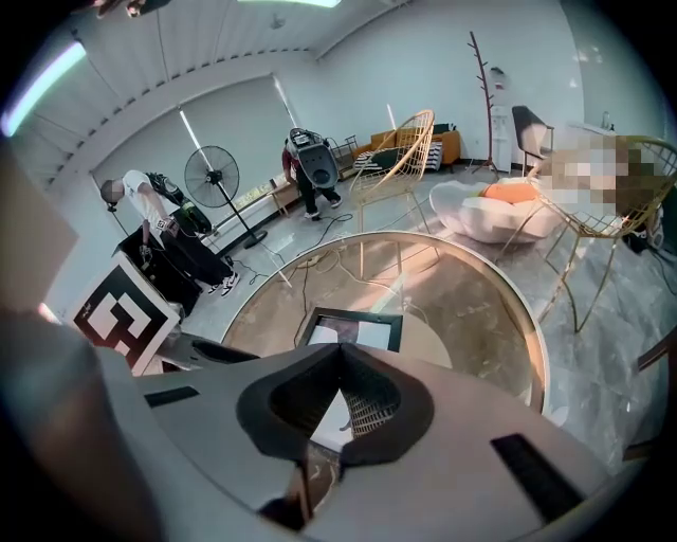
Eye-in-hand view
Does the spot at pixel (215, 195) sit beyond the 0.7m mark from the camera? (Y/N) Y
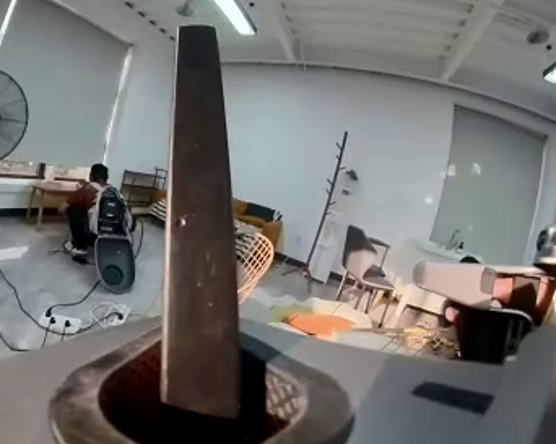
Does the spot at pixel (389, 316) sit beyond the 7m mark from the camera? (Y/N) N
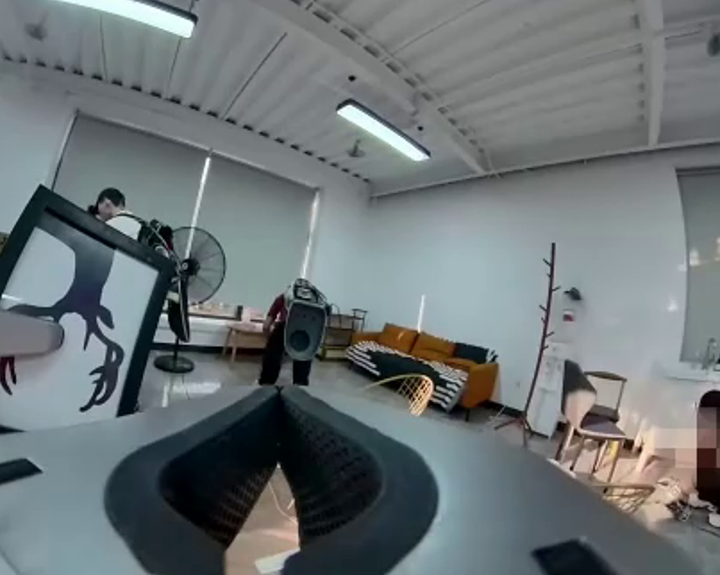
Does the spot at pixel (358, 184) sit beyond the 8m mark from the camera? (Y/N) N
